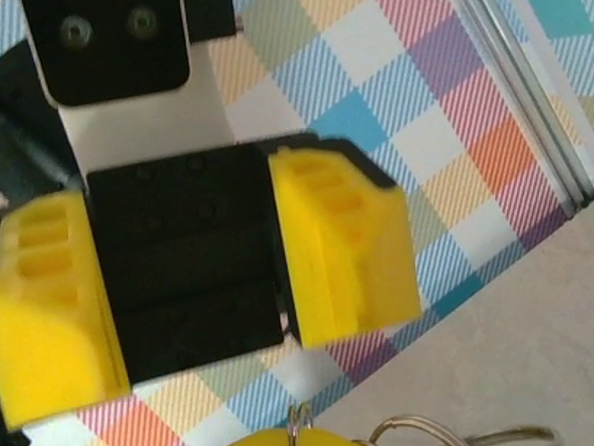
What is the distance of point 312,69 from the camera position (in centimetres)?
78.2

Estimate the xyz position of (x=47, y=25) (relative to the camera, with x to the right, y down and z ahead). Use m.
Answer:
(-0.067, -0.053, 0.152)

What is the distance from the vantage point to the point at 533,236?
923mm

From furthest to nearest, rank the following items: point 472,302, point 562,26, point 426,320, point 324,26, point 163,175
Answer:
1. point 426,320
2. point 472,302
3. point 324,26
4. point 562,26
5. point 163,175

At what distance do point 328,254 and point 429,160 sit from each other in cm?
75.4

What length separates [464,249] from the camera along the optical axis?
898 mm

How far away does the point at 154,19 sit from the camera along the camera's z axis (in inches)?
6.31

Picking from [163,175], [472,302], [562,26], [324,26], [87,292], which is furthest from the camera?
[472,302]

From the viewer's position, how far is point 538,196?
2.975 ft

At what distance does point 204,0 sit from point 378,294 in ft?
0.334

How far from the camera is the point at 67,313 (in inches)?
4.00

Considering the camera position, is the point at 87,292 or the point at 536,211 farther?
the point at 536,211

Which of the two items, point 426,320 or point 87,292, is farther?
point 426,320

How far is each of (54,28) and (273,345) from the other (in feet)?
0.370

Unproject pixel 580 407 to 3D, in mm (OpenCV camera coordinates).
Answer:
(290, 189, 581)

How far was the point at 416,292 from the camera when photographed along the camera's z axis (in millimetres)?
130

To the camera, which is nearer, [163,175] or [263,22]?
[163,175]

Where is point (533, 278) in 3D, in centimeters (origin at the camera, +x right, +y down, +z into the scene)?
(32.6, 7.7, 79.1)

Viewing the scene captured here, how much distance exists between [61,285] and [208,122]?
8.3 cm

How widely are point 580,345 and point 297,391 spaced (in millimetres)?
422

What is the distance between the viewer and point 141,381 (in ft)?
0.566

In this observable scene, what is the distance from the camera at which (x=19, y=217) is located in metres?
0.139

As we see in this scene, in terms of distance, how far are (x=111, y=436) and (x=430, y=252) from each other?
1.840 feet
